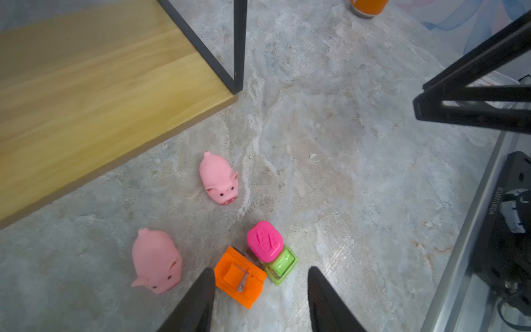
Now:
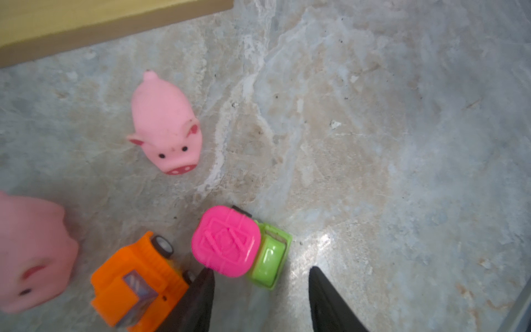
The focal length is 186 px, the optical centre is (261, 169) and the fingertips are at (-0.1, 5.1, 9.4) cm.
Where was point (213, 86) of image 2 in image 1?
[235, 149]
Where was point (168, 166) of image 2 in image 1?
[224, 200]
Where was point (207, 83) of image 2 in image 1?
[231, 148]
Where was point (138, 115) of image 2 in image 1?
[206, 175]
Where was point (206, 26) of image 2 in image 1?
[225, 115]
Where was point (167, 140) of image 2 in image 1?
[224, 185]
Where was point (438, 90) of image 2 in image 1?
[373, 120]
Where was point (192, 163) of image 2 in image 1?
[235, 196]
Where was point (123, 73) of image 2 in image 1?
[184, 152]
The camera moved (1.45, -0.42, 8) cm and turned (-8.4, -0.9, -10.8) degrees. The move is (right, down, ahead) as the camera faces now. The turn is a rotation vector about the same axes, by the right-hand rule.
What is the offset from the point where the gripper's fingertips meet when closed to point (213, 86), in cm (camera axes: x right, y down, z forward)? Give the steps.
Match in image 1: (235, 149)
Lens distortion: small
With the camera's turn undone = (235, 149) rotated by (8.4, 0.9, 10.8) degrees = (244, 117)
Parallax in x = 244 - 213 = 31 px
Pixels from centre = 244 - 261 = -17 px
Depth = (focal length · move right - pixels from centre · move ahead) / parallax = (186 · 1.45 - (-17) · 8) / 31 = (269.7 - (-136)) / 31 = 405.7 / 31 = 13.1 cm
Right of the camera ≈ -3.4 cm
Down from the camera ≈ -5.5 cm
From the fingertips = (right, down, depth) - fingertips = (-3.4, -5.5, 13.1) - (-0.1, 5.1, 9.4) = (-3.3, -10.6, 3.7) cm
Between the fingers? no
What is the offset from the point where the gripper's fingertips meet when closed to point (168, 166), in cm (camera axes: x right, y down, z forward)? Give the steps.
Match in image 1: (224, 200)
Lens distortion: small
With the camera's turn undone = (224, 200) rotated by (8.4, 0.9, 10.8) degrees = (225, 165)
Parallax in x = 225 - 168 = 57 px
Pixels from centre = 225 - 261 = -36 px
Depth = (focal length · move right - pixels from centre · move ahead) / parallax = (186 · 1.45 - (-36) · 8) / 57 = (269.7 - (-288)) / 57 = 557.7 / 57 = 9.8 cm
Right of the camera = (x - centre x) · depth / focal length = (168 - 261) · 9.8 / 186 = -4.9 cm
Down from the camera = (y - centre y) · depth / focal length = (166 - 169) · 9.8 / 186 = -0.2 cm
From the fingertips = (right, down, depth) - fingertips = (-4.9, -0.2, 9.8) - (-0.1, 5.1, 9.4) = (-4.8, -5.3, 0.4) cm
Between the fingers? no
